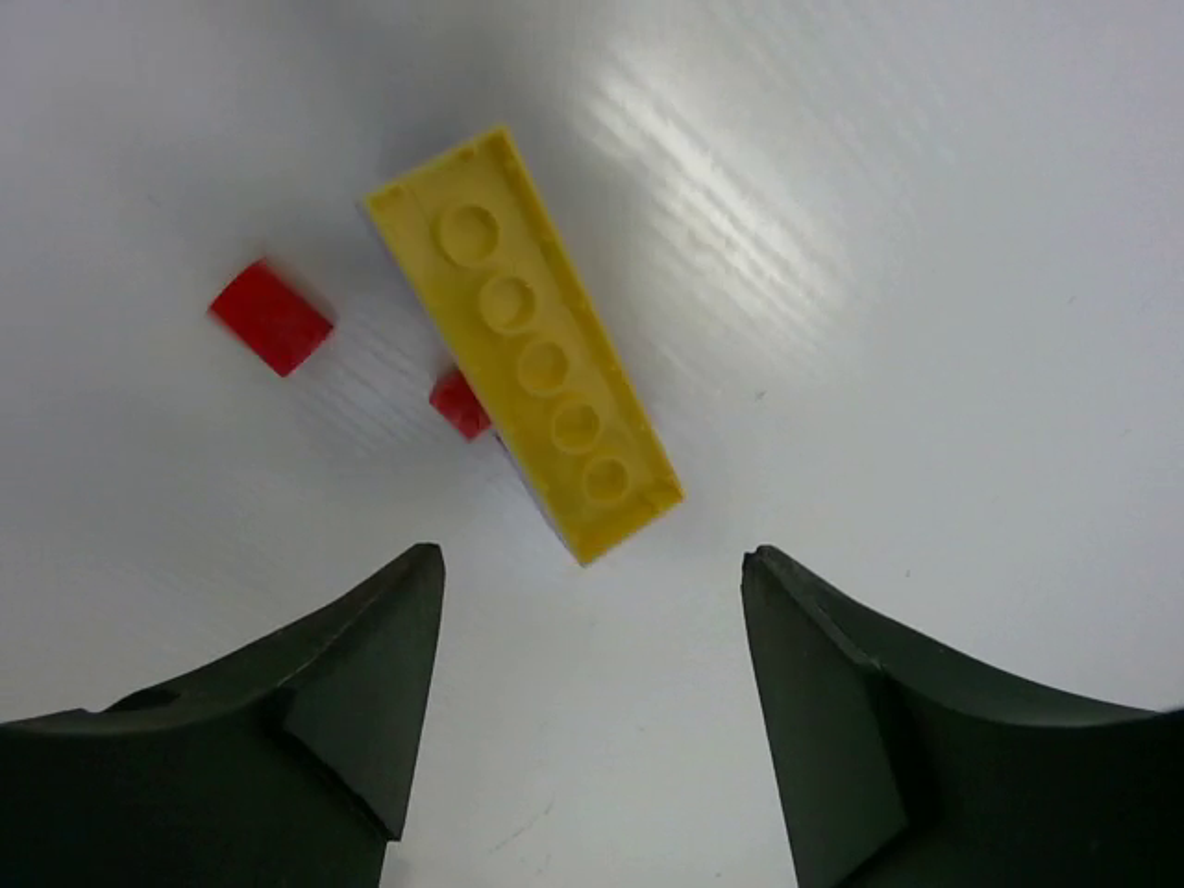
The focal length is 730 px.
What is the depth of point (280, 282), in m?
0.170
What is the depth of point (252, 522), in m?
0.203
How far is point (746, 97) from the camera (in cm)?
16.6
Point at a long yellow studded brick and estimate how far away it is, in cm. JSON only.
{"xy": [524, 343], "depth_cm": 15.7}
